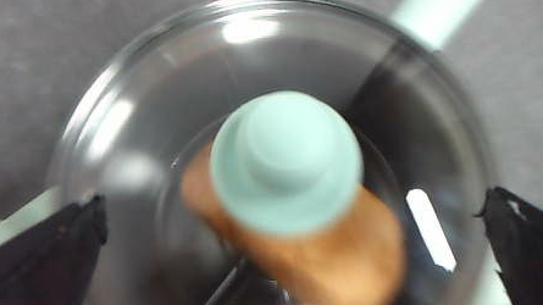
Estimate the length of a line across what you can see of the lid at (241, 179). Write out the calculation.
Real size ≈ 15.8 cm
Edge pixels: (54, 179), (491, 179)
Size in pixels = 491 − 54 = 437 px
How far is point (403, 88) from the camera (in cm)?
23.4
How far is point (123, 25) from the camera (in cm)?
39.1
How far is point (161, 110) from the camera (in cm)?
23.2
